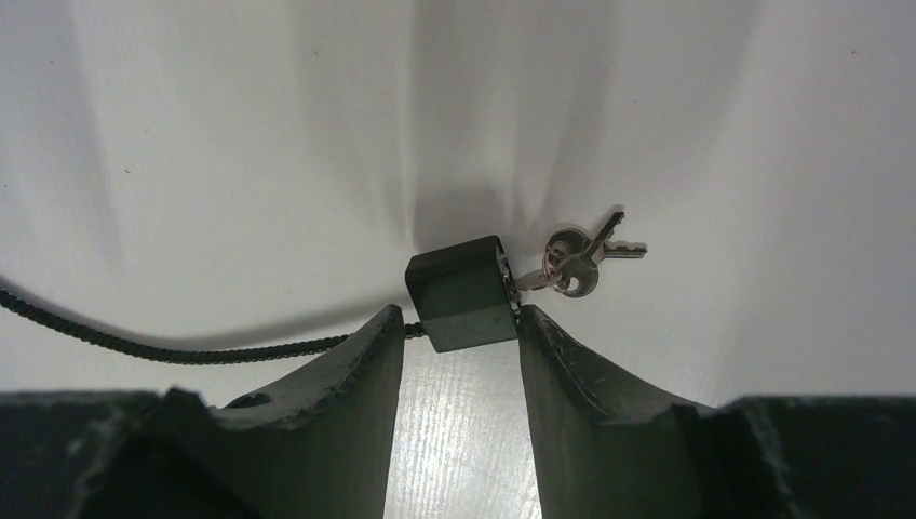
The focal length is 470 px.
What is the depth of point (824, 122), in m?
0.133
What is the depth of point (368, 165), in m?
0.154
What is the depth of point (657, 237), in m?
0.152
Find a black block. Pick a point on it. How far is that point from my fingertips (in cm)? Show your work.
Where the fingertips would meet: at (459, 316), depth ≈ 14.9 cm
Black block: at (459, 280), depth ≈ 14.4 cm
Forward = object depth - fingertip depth = 14.4 - 14.9 = -0.5 cm
Right of the fingertips ≈ 0.0 cm
Down from the fingertips ≈ -1.2 cm
Total distance = sqrt(forward^2 + right^2 + down^2) = sqrt((-0.5)^2 + 0.0^2 + (-1.2)^2) = 1.3 cm
